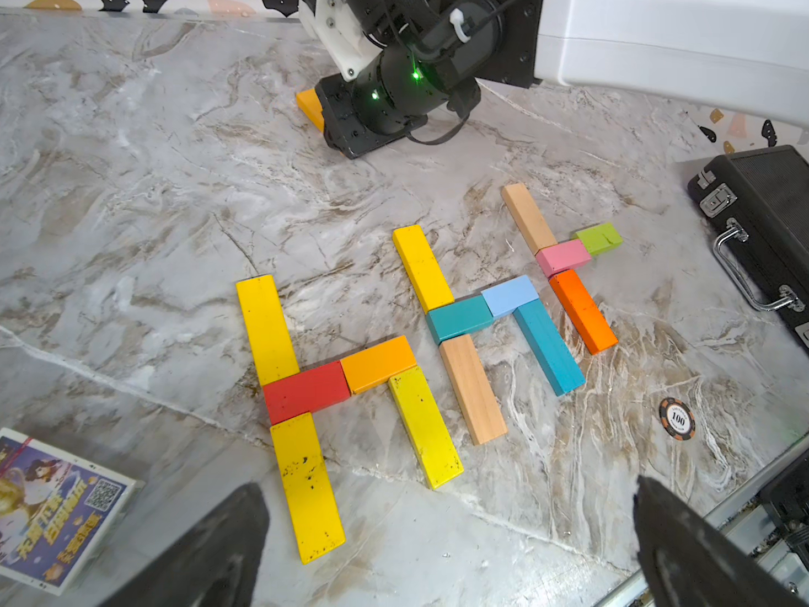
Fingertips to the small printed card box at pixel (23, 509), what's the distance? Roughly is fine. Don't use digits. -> Twenty-nine centimetres.
